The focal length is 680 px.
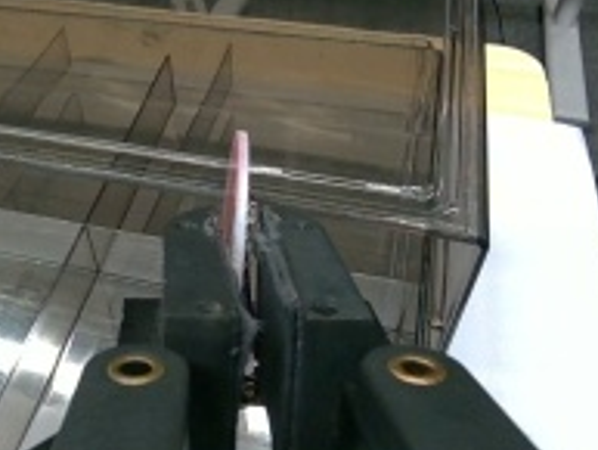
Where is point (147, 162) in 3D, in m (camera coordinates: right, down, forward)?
(-0.033, -0.013, 0.142)

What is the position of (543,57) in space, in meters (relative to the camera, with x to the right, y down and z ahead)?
(0.507, -0.355, 1.533)

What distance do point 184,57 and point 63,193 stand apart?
126 mm

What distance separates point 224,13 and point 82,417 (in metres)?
0.208

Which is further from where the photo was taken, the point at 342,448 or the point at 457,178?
the point at 457,178

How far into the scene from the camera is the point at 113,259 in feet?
0.515

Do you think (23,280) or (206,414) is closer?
(206,414)

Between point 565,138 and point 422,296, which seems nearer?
point 422,296

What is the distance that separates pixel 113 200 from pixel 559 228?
20.0cm

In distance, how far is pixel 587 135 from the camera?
1.363 m

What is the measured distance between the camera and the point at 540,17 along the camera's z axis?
1.652m

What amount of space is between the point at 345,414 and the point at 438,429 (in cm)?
1.5

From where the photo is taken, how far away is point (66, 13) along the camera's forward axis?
0.831 feet

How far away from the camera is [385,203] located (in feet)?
0.448

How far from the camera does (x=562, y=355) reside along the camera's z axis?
0.244 meters

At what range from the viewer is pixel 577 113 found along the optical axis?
1369 mm

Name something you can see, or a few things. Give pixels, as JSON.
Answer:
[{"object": "clear divided box", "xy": [38, 147]}, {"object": "thin pink card", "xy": [240, 181]}]

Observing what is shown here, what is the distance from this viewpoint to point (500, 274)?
267 millimetres
